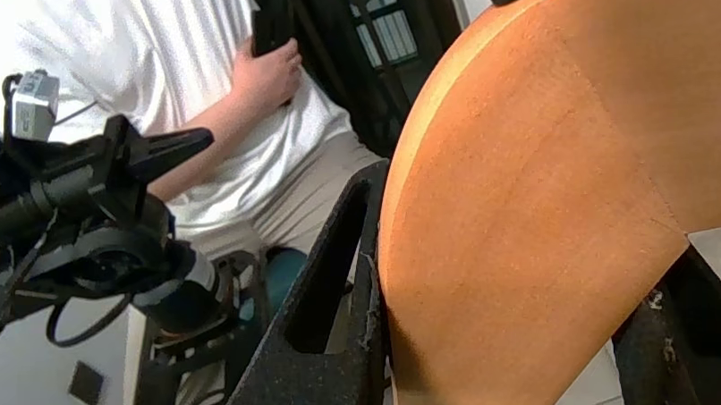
Of the pair the spot at (424, 35) and the spot at (220, 359), the one farther out is the spot at (424, 35).
Seen from the camera, the spot at (159, 263) lies at a depth of 58.1 cm.
Seen from the camera, the spot at (276, 144) lies at a depth of 101.1 cm.
When the spot at (70, 63) and the spot at (102, 189) are compared by distance to the camera, the closer is the spot at (102, 189).
The z-distance from the camera to the spot at (90, 207) is 53.1 cm.
